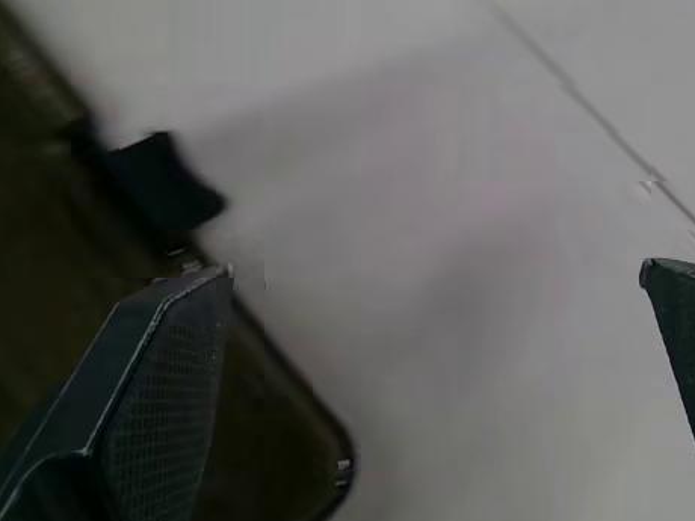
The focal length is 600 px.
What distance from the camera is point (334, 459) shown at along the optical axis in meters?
0.142

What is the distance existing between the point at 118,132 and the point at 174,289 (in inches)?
4.58

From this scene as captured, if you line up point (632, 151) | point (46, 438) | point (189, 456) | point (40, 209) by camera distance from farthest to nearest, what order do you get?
1. point (632, 151)
2. point (40, 209)
3. point (189, 456)
4. point (46, 438)

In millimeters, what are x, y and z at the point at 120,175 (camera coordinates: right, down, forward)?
(-67, -25, 175)

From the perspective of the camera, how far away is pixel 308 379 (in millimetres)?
157

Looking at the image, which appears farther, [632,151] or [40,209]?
[632,151]

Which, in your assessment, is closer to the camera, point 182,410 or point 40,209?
point 182,410

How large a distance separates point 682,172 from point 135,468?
24.3 centimetres

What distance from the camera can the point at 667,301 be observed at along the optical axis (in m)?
0.095

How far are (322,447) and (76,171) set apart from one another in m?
0.105

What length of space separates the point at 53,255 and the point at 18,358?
1.13 inches

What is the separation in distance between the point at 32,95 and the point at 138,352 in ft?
0.473

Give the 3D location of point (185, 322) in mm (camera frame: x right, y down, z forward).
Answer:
(-22, 8, 80)

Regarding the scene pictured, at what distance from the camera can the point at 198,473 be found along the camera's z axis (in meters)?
0.083

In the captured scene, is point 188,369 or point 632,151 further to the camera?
point 632,151

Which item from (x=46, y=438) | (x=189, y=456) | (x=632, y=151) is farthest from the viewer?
(x=632, y=151)

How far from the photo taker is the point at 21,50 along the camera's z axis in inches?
7.18

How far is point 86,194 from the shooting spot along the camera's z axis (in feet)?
0.560

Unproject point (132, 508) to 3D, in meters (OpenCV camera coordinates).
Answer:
(-0.023, 0.026, 0.063)

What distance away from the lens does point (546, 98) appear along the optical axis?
234mm

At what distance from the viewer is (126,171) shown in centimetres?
17.6

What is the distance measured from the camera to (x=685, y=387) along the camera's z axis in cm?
9.0

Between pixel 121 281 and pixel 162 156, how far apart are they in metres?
0.042
